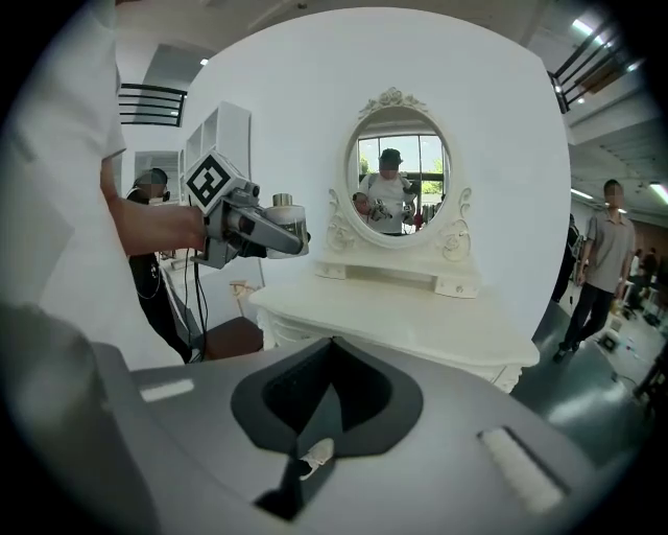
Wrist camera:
What distance is there between the spot at pixel (423, 133) and the spot at pixel (320, 279) (mm)? Number only. -> 807
the depth at the spot at pixel (286, 335) (mm)? Number only. -> 556
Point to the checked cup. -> checked cup not found
Kindly provide the distance between the spot at pixel (445, 185) and the tabletop at (418, 324). [mm] Number only. -> 567
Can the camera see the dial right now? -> no
Give a pixel on the bottle, and its distance along the optical axis in mm. -> (284, 217), 216 millimetres
